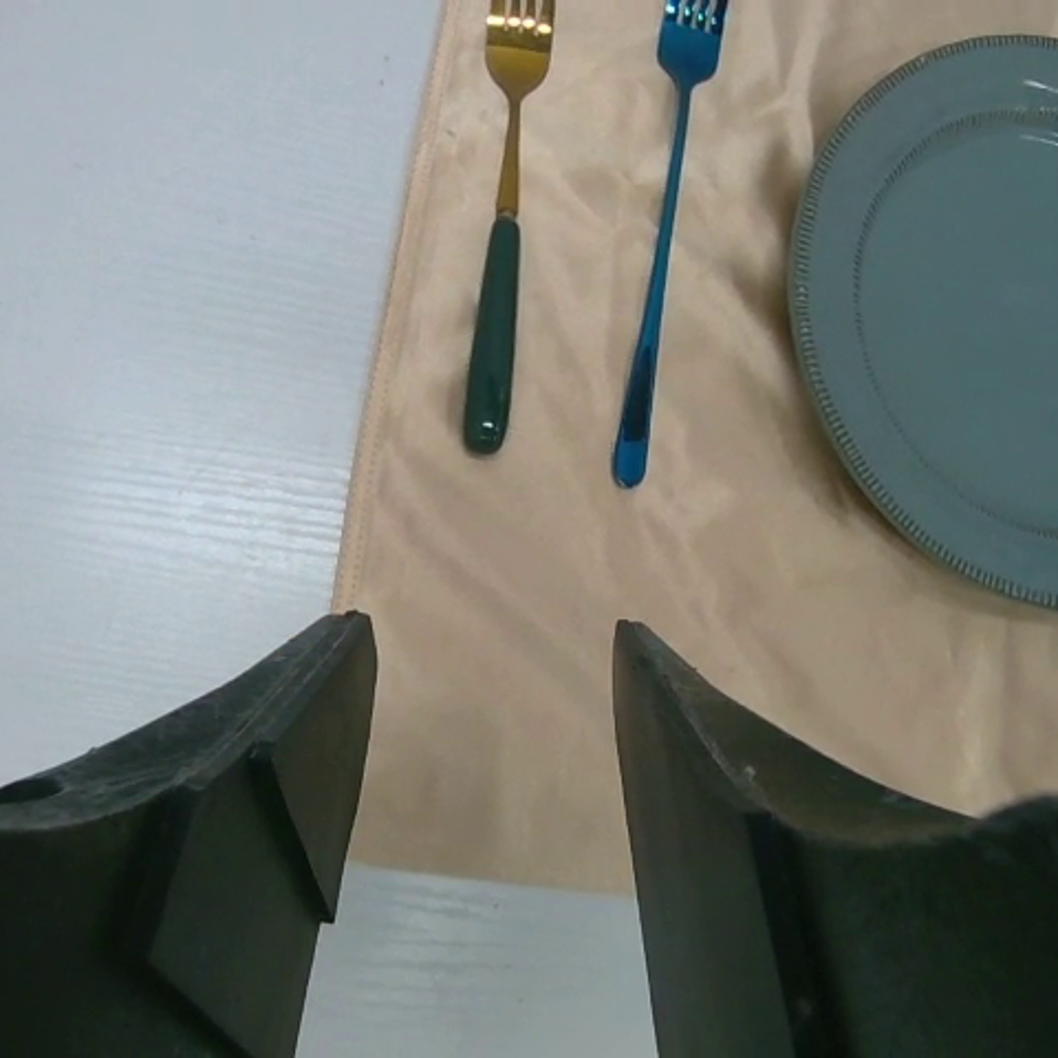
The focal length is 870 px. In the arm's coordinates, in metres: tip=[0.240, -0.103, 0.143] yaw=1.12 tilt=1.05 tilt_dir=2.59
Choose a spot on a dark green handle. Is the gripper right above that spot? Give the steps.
Dark green handle: at (492, 353)
Going straight down, the gripper lands at: (434, 648)
Gap right in the image ≈ 0.016 m
Gap up in the image ≈ 0.096 m
Image right, in the arm's axes = (cos(yaw), sin(yaw)) = (cos(1.12), sin(1.12)) = (0.436, 0.900)
Image up, in the arm's axes = (-sin(yaw), cos(yaw)) = (-0.900, 0.436)
Move = gap right · image right + gap up · image up = 0.016 · (0.436, 0.900) + 0.096 · (-0.900, 0.436) = (-0.079, 0.056) m
Goal = tip + move = (0.240, -0.103) + (-0.079, 0.056) = (0.161, -0.047) m
Length of the move = √((-0.079)² + 0.056²) = 0.097 m
Lined up (within 0.02 m)? 0.097 ≥ 0.02, so no
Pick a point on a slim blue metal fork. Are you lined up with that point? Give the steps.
Slim blue metal fork: at (688, 54)
Going straight down, the gripper lands at: (434, 648)
Gap right in the image ≈ 0.088 m
Gap up in the image ≈ 0.220 m
Image right, in the arm's axes = (cos(yaw), sin(yaw)) = (cos(1.12), sin(1.12)) = (0.436, 0.900)
Image up, in the arm's axes = (-sin(yaw), cos(yaw)) = (-0.900, 0.436)
Move = gap right · image right + gap up · image up = 0.088 · (0.436, 0.900) + 0.220 · (-0.900, 0.436) = (-0.160, 0.175) m
Goal = tip + move = (0.240, -0.103) + (-0.160, 0.175) = (0.080, 0.072) m
Length of the move = √((-0.160)² + 0.175²) = 0.237 m
Lined up (within 0.02 m)? 0.237 ≥ 0.02, so no
